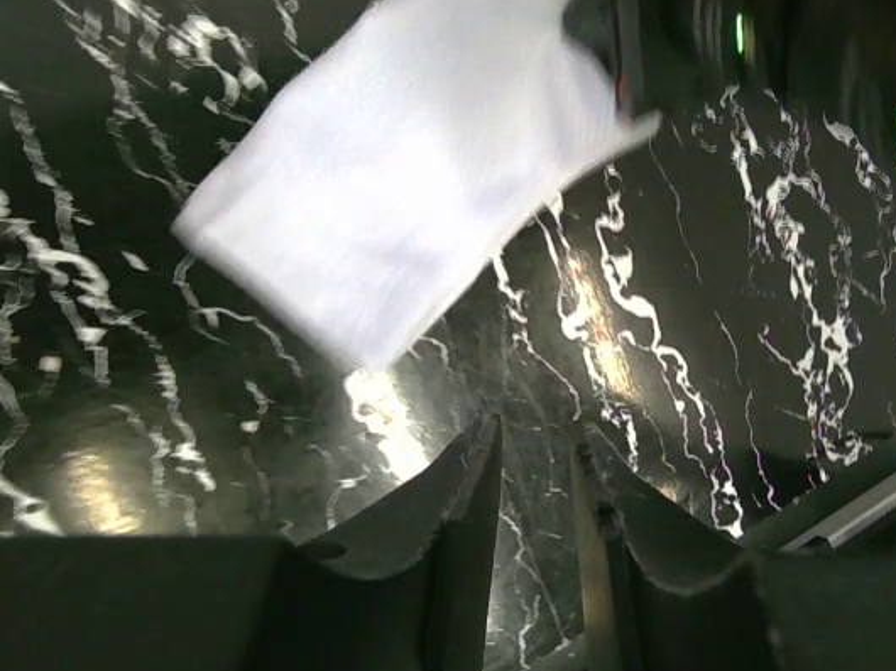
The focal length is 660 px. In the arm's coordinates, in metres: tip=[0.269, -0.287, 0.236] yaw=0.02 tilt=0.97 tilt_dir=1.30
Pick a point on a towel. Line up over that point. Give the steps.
Towel: pixel (393, 168)
Where the gripper would land: (375, 399)
Error right in the picture ~ -0.006 m (measured in the arm's xy plane; from this camera angle, the point appears right of the landing spot)
Error up in the picture ~ 0.107 m
Picture right, in the arm's axes = (cos(yaw), sin(yaw)) = (cos(0.02), sin(0.02)) = (1.000, 0.020)
Picture up, in the arm's axes = (-sin(yaw), cos(yaw)) = (-0.020, 1.000)
Move = error right * picture right + error up * picture up = -0.006 * (1.000, 0.020) + 0.107 * (-0.020, 1.000) = (-0.008, 0.107) m
Target = tip + move = (0.269, -0.287) + (-0.008, 0.107) = (0.261, -0.180) m
Length of the move = sqrt((-0.008)**2 + 0.107**2) = 0.107 m
Lined up before moving (within 0.02 m)? 0.107 >= 0.02, so no
